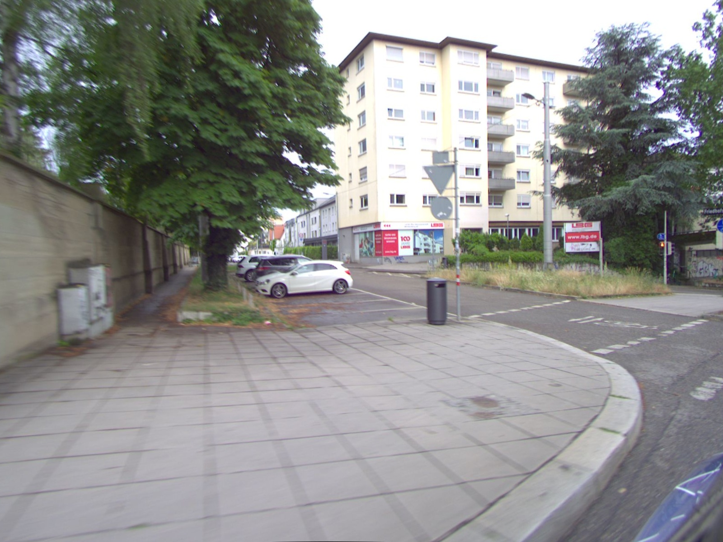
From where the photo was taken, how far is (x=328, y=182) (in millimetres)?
15281

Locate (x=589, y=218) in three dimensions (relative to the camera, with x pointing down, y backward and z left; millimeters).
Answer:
(-4024, -37331, -18148)

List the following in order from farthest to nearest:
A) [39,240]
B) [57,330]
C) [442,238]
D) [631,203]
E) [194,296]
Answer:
[442,238] → [631,203] → [194,296] → [57,330] → [39,240]

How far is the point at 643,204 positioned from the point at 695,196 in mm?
7943

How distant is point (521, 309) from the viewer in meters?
14.2

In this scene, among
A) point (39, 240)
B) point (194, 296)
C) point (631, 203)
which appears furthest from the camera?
point (631, 203)

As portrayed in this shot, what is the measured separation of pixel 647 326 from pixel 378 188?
34.2 metres

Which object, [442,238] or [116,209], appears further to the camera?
[442,238]

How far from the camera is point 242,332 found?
9.84 m

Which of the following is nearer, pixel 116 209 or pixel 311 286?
pixel 116 209

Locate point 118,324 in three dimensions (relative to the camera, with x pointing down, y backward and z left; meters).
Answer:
(1.25, -10.59, 5.96)

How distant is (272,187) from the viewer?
41.4 ft

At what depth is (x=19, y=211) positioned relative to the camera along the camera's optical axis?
6.25 metres

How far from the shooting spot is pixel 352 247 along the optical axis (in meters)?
50.1

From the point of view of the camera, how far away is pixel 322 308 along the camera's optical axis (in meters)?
14.8

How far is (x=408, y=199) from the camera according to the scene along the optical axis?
1770 inches

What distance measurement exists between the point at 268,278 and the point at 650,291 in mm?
17107

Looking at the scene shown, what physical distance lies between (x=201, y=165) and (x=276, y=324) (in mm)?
5094

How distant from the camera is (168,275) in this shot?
99.4ft

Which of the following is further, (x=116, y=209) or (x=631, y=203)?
(x=631, y=203)

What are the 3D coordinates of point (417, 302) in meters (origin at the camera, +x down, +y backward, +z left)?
(1.07, -15.80, -1.90)

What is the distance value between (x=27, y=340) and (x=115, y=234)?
25.0 feet

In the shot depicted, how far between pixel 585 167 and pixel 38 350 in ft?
134
